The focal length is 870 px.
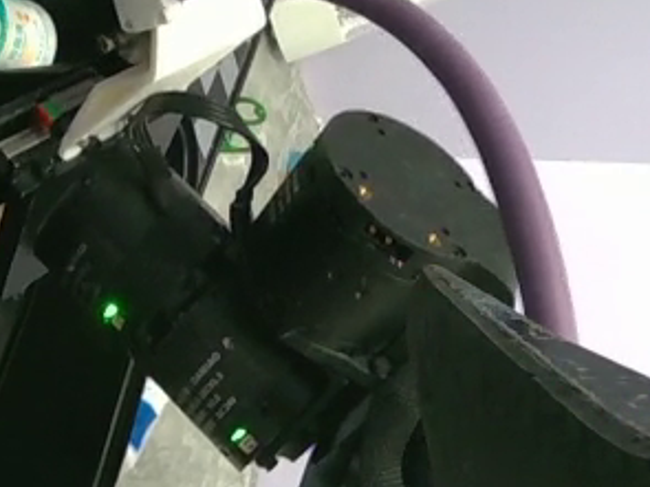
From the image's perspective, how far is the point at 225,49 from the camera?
27.3 centimetres

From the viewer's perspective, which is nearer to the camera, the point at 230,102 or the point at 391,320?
the point at 391,320

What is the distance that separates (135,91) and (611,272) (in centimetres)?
83.8

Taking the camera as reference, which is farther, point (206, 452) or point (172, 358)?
point (206, 452)

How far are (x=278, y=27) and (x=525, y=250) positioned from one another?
2.361ft

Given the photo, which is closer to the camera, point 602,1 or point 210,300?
point 210,300

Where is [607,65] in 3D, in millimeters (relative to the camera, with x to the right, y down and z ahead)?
(296, -191, 957)

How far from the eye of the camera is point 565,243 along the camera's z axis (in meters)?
1.042

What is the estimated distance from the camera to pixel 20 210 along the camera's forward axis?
0.274 m

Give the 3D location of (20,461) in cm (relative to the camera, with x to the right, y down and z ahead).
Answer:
(-15.1, 10.9, 42.0)

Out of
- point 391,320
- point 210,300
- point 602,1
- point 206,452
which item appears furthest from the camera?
point 602,1

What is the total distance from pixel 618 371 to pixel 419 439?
0.554 feet

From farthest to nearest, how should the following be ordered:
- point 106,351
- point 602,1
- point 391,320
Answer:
point 602,1 → point 106,351 → point 391,320

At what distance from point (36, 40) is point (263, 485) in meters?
0.670

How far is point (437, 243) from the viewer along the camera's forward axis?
23.5 cm

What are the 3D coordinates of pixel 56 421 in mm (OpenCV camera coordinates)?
(-136, 90, 428)

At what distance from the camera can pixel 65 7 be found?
399 millimetres

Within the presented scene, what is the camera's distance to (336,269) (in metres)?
0.240

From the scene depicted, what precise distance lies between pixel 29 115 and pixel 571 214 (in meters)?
0.883

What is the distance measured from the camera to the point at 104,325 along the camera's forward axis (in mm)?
285

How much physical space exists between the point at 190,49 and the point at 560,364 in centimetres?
18.5

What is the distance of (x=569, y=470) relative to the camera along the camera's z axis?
9.1cm

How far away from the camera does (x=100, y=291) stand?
0.924 ft
